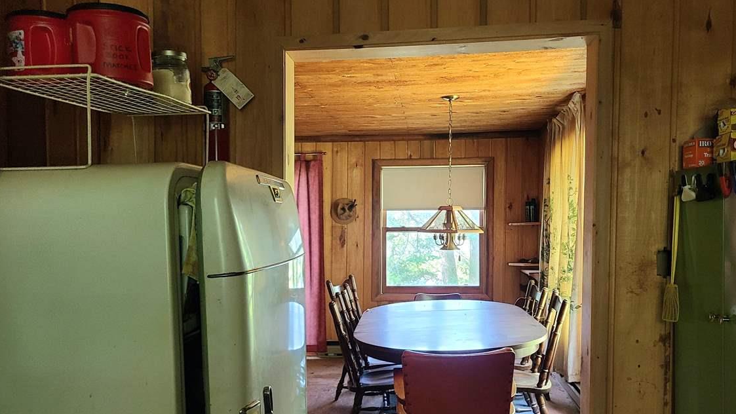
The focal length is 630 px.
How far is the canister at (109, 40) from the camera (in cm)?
131.2
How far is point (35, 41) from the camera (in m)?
1.238
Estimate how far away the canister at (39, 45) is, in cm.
129.8
